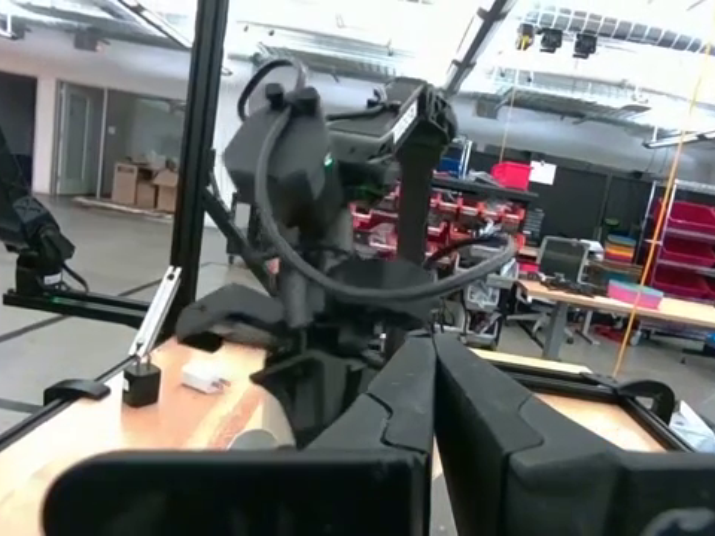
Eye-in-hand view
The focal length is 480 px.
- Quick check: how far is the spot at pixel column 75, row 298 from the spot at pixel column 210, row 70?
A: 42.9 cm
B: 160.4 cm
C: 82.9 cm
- A: 42.9 cm
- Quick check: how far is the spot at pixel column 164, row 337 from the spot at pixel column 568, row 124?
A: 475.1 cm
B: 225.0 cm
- A: 475.1 cm
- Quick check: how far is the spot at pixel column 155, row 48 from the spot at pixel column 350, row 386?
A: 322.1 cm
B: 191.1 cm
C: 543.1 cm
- C: 543.1 cm
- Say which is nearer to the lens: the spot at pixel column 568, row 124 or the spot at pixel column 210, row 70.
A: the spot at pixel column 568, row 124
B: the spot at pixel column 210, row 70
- B: the spot at pixel column 210, row 70
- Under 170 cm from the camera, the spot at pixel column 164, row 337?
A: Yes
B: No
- A: Yes
